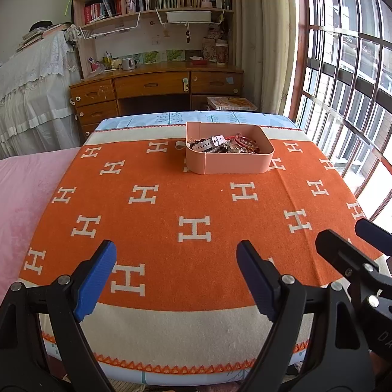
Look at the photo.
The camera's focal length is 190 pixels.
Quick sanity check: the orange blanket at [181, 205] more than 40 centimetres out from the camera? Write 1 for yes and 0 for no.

0

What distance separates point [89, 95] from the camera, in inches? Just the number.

38.9

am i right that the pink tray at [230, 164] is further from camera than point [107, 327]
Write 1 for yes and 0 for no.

1

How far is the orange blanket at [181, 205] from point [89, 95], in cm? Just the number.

120.8

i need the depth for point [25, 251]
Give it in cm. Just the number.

32.5

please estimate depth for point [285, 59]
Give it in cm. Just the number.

55.3

